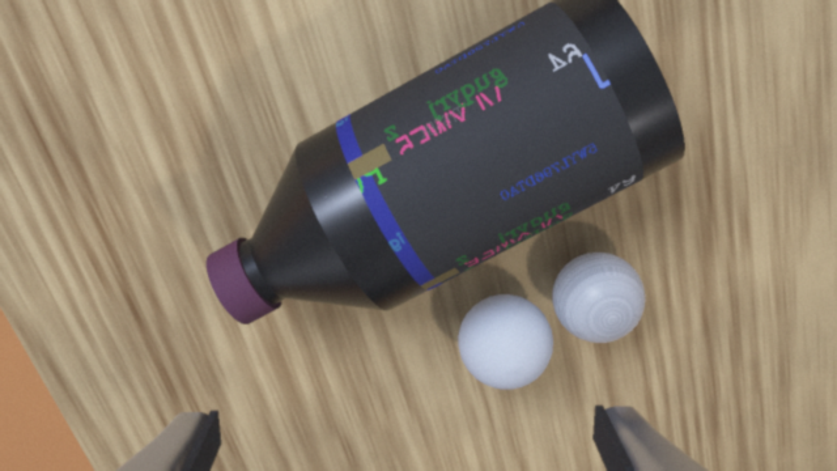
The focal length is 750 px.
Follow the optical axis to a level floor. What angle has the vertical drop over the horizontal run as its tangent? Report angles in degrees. 66 deg.
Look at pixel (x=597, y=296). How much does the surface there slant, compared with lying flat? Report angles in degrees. 36 deg.
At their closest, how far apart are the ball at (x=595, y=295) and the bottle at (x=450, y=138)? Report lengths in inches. 1.4 inches.
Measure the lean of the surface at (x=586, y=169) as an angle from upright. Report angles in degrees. 74 deg.
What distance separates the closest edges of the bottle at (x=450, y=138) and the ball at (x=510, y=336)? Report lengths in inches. 1.2 inches.
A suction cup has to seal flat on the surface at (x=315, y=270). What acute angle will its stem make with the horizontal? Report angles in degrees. 57 deg.
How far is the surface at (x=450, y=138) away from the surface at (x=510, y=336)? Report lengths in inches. 3.9 inches.
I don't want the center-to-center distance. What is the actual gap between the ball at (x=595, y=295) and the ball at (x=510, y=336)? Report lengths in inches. 0.2 inches.
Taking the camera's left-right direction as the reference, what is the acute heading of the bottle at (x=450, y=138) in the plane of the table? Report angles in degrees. 28 deg.
